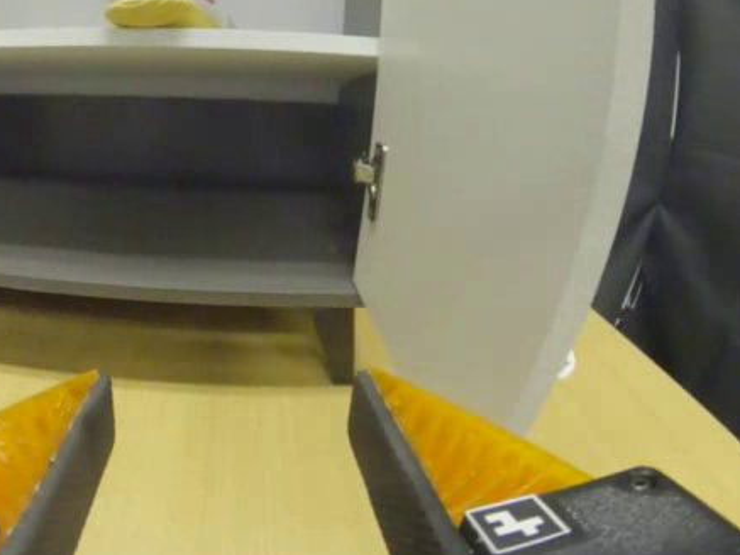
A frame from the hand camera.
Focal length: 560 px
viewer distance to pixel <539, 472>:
10.7 centimetres
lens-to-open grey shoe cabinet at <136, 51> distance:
34.9 centimetres
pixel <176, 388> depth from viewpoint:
49.1 centimetres
